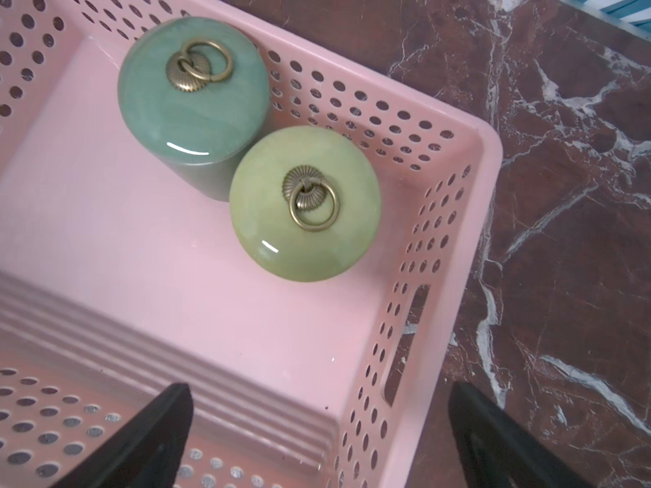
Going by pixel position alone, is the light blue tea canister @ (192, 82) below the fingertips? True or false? False.
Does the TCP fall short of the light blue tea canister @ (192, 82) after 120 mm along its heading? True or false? False
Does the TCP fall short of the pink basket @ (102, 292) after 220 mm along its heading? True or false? False
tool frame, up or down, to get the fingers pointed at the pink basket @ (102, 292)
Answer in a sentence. To aim directly at the pink basket @ (102, 292), the end effector must shift, in its own frame, down.
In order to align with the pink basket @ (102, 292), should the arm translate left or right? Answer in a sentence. To center on the pink basket @ (102, 292), the arm must translate left.
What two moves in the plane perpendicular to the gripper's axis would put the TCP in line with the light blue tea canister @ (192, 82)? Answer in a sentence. In the gripper's frame, pointing the fingers straight at the light blue tea canister @ (192, 82) calls for a shift of 0.065 m left and 0.093 m up.
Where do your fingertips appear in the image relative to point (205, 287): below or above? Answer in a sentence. The fingertips appear below point (205, 287) in the image.
